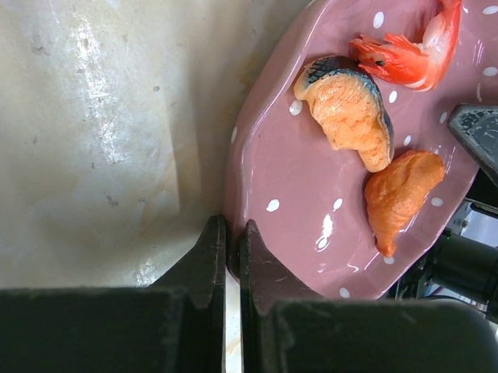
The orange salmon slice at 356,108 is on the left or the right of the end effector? right
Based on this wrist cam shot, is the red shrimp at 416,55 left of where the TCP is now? no
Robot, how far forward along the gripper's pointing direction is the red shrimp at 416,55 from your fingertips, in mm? ~53 mm
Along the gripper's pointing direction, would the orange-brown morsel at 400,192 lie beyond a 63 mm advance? no
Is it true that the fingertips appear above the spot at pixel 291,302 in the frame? yes
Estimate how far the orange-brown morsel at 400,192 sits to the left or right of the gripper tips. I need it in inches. right by 3.5 in
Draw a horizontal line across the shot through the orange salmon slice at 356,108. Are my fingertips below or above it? below
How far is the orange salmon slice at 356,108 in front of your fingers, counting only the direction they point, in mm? ~32 mm
